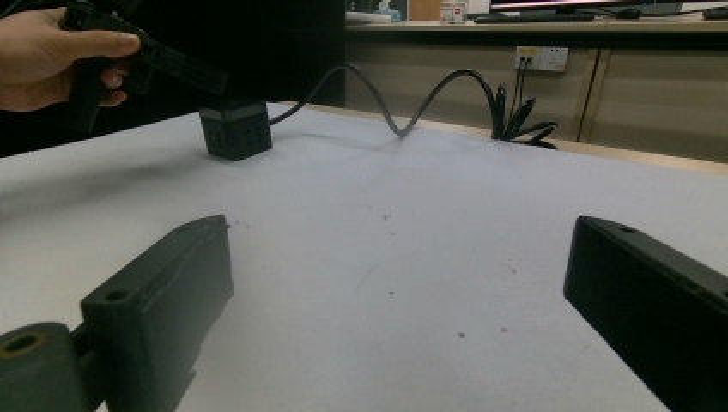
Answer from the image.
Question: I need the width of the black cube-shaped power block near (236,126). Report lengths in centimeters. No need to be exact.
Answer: Just about 7 centimeters.

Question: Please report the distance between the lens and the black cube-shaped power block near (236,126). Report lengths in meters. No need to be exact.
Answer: That's 0.40 meters.

